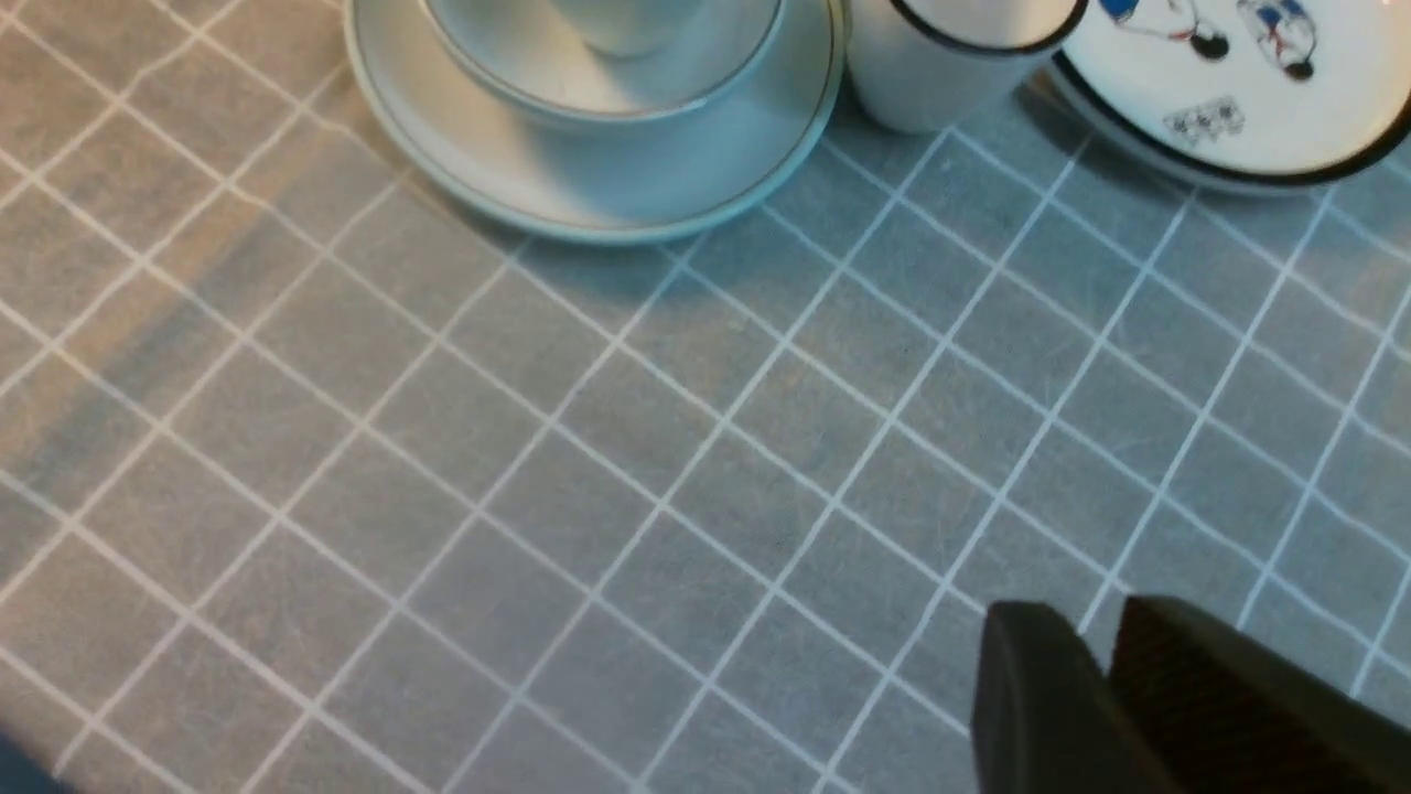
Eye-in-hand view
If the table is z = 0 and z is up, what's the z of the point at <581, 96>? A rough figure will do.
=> 4cm
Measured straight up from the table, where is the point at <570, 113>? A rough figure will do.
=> 5cm
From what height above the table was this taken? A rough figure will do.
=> 34cm
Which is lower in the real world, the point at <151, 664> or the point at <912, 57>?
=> the point at <151, 664>
